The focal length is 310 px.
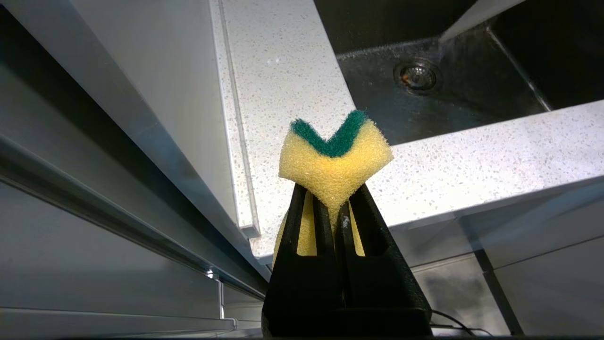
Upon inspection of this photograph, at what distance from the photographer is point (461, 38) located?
80.4 centimetres

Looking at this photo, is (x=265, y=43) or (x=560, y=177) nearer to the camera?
(x=560, y=177)

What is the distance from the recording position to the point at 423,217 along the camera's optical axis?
1.147 feet

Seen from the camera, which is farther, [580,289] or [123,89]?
[580,289]

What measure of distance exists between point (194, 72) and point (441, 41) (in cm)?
75.9

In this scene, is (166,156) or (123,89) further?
(166,156)

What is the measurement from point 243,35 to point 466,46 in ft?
2.017

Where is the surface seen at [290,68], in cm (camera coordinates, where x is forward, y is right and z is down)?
(45.5, -2.0, -15.5)

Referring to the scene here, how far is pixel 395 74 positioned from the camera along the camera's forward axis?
0.757 meters

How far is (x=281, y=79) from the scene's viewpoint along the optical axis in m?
0.446

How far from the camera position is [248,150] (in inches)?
15.49

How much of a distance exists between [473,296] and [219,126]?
1188 millimetres

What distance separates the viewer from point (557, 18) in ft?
2.114

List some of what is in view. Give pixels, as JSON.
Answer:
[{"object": "yellow sponge", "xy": [334, 163]}]

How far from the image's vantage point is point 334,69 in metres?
0.453

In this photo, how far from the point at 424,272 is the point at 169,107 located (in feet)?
3.984

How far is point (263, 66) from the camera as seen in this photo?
456 millimetres

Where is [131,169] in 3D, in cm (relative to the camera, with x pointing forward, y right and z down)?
(18.2, -10.4, -0.2)
